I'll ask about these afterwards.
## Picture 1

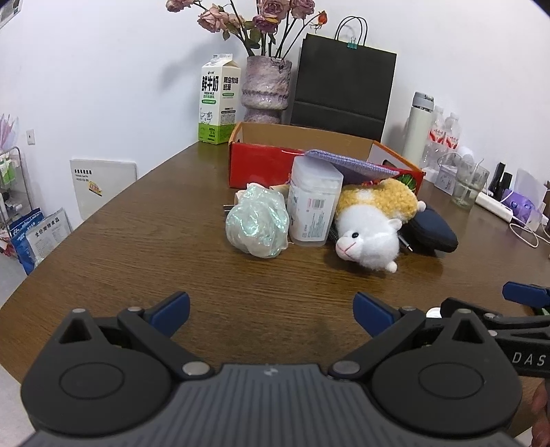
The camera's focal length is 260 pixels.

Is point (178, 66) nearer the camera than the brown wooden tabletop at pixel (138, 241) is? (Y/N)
N

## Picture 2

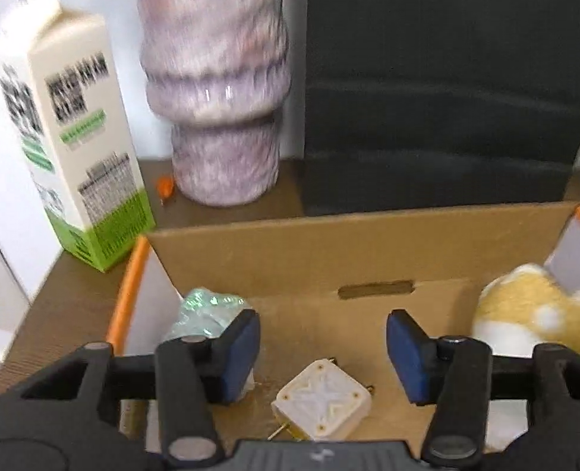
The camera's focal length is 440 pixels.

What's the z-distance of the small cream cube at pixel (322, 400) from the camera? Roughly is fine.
23 centimetres

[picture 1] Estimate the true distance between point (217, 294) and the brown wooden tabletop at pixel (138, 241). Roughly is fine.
12 centimetres

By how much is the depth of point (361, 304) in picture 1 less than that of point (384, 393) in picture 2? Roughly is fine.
14 centimetres

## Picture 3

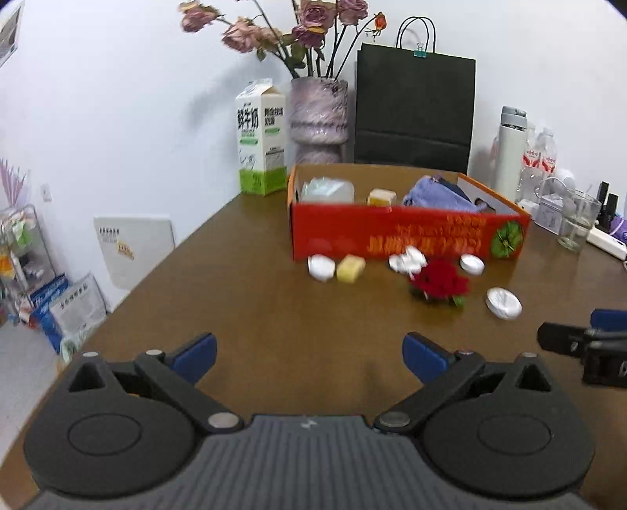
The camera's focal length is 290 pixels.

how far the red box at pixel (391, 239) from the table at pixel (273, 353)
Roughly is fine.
19 centimetres

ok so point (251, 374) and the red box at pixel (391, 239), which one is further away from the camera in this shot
the red box at pixel (391, 239)

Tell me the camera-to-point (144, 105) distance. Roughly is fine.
70 centimetres

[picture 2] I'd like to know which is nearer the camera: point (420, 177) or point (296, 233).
point (296, 233)

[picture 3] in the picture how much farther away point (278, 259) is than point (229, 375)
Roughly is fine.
15 centimetres

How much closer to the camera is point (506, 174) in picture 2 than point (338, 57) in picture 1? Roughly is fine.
18 centimetres

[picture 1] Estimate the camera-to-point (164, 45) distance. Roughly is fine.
64 centimetres

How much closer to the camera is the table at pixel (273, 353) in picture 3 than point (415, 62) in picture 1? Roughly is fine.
36 centimetres

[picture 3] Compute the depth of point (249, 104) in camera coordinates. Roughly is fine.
48 centimetres

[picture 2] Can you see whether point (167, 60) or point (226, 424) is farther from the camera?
point (167, 60)

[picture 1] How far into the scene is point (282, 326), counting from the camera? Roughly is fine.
18 centimetres

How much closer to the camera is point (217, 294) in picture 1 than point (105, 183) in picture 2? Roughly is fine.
13 centimetres

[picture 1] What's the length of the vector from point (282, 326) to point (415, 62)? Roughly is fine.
84 centimetres

